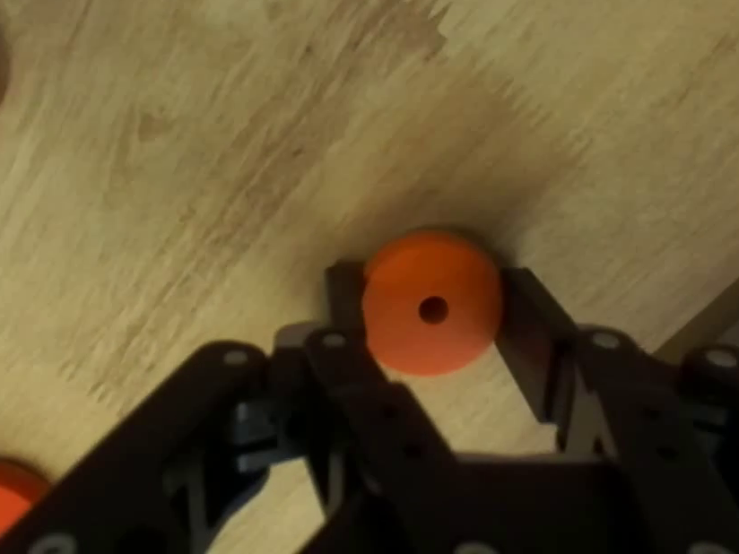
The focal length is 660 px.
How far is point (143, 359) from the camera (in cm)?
17.5
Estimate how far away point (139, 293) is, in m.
0.17
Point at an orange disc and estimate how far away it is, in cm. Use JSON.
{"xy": [432, 343], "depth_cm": 16.0}
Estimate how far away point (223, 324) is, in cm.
17.3
